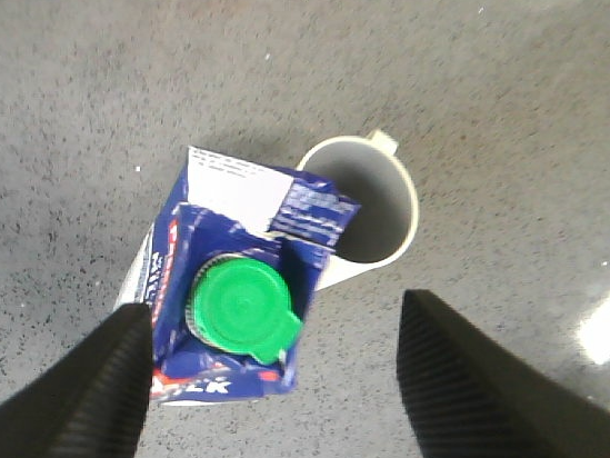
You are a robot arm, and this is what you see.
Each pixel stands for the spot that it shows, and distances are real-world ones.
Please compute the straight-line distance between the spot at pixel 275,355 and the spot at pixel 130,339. About 10.5 centimeters
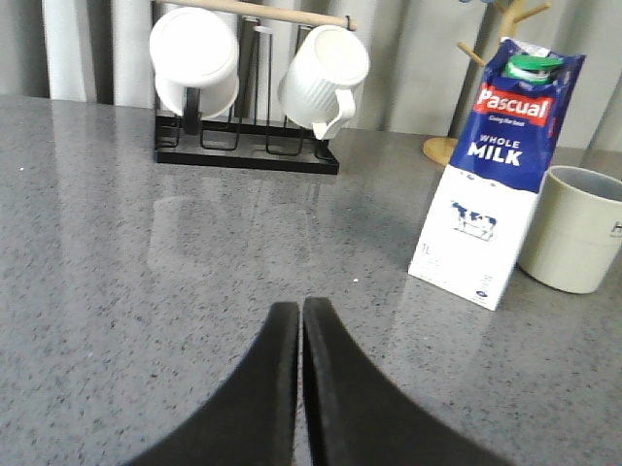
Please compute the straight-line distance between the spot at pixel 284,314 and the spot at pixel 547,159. About 29.9 centimeters
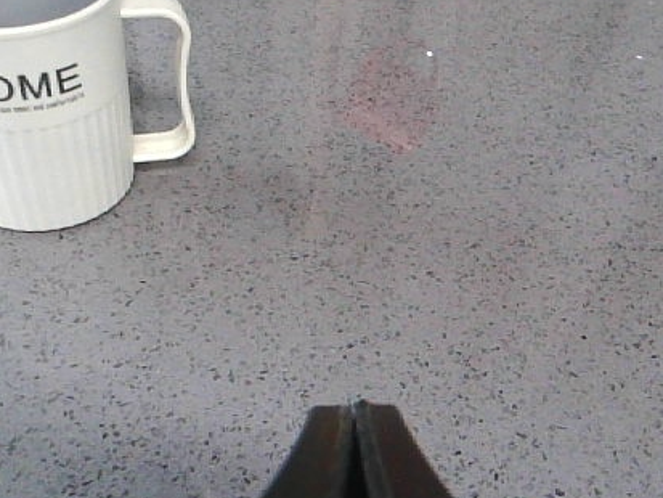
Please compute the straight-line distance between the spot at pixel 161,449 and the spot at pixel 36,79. About 14.0 centimeters
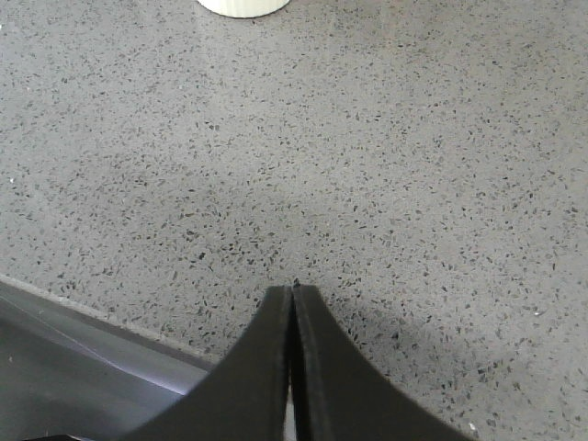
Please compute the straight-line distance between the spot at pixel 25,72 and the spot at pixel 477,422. About 31.1 centimeters
